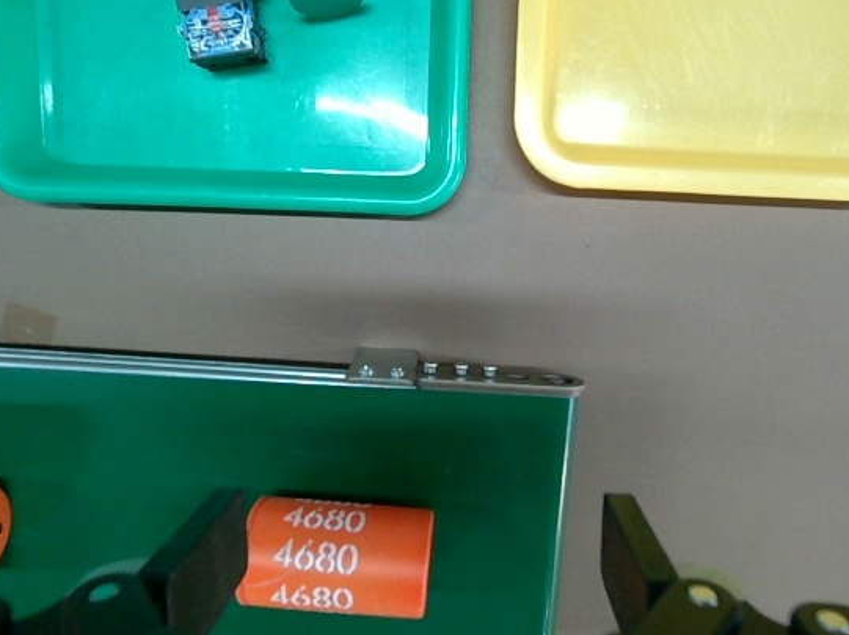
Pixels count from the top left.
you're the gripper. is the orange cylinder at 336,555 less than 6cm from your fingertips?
No.

